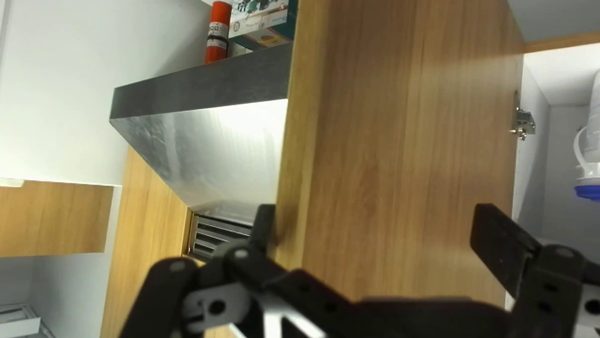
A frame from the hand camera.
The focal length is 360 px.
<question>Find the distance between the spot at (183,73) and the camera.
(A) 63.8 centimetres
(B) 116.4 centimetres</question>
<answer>(A)</answer>
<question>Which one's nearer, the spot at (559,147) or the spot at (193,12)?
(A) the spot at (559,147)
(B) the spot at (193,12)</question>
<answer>(A)</answer>
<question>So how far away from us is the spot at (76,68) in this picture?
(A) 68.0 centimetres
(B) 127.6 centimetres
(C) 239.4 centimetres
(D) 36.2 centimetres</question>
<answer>(B)</answer>
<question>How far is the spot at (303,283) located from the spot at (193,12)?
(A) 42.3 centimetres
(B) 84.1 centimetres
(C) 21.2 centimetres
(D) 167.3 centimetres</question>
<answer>(D)</answer>
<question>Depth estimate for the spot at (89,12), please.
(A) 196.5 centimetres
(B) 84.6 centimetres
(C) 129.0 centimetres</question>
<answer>(C)</answer>
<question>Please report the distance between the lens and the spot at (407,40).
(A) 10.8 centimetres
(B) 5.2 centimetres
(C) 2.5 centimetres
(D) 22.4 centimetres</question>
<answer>(D)</answer>
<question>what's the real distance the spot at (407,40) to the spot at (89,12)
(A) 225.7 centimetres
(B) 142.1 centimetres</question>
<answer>(B)</answer>
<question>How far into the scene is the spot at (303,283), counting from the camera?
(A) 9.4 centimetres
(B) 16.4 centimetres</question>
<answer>(A)</answer>
